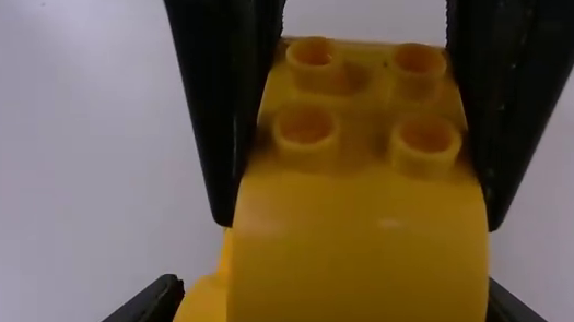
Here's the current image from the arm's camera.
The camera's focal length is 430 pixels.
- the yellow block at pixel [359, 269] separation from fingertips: 2 in.
